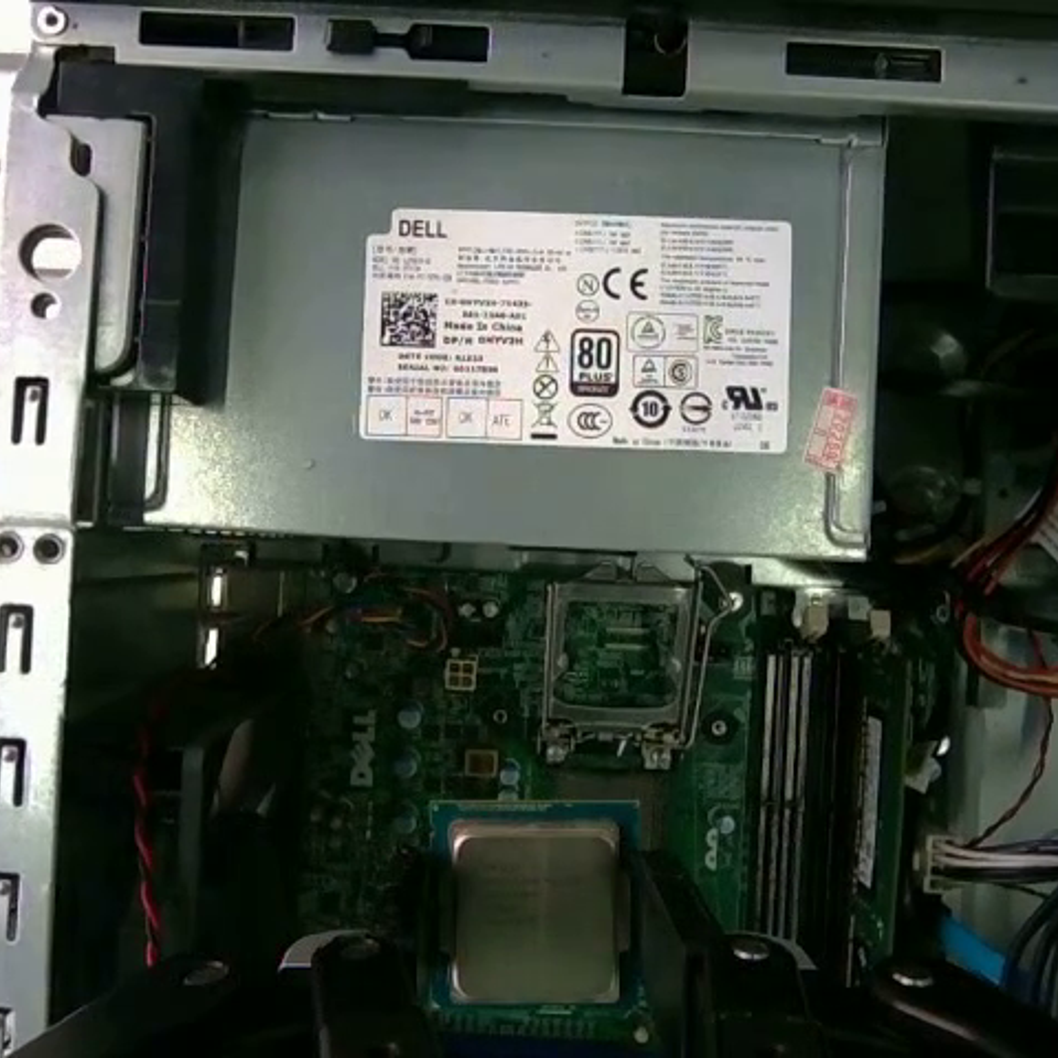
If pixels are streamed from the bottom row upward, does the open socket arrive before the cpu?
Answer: no
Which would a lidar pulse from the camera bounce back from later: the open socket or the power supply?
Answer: the open socket
